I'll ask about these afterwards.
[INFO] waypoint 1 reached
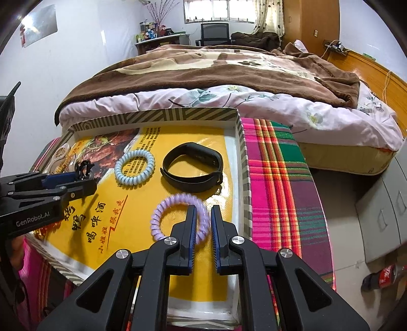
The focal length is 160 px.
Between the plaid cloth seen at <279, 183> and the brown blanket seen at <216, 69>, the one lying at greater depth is the brown blanket.
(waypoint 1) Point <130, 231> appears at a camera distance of 0.130 m.
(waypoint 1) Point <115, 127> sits 0.236 m from the camera.
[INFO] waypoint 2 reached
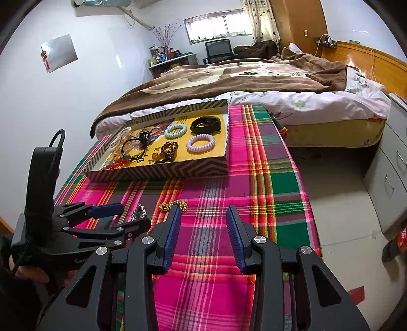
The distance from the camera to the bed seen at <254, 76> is 0.852 m.
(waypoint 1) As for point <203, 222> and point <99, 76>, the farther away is point <99, 76>.
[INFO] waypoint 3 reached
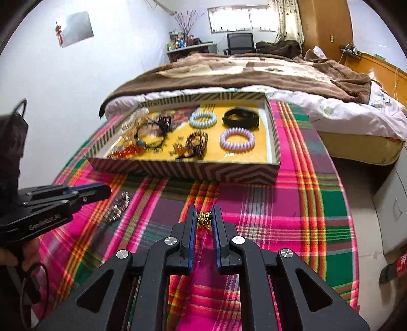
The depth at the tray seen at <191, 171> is 0.185 m.
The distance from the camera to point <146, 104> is 0.385 m.
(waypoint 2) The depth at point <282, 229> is 0.147 m.
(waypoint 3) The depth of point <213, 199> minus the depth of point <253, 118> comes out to -0.068 m.
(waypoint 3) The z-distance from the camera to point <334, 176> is 0.156 m.
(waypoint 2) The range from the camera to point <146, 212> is 0.209 m.
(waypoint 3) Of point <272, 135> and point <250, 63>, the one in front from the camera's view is point <272, 135>.
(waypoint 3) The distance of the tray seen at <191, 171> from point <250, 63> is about 1.194 m.
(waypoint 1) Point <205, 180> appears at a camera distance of 0.148 m.
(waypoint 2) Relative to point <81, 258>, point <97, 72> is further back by 1.151 m.
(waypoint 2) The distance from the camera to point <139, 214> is 0.209 m.
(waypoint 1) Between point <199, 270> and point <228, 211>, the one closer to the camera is point <199, 270>.
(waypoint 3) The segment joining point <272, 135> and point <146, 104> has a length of 0.337 m.
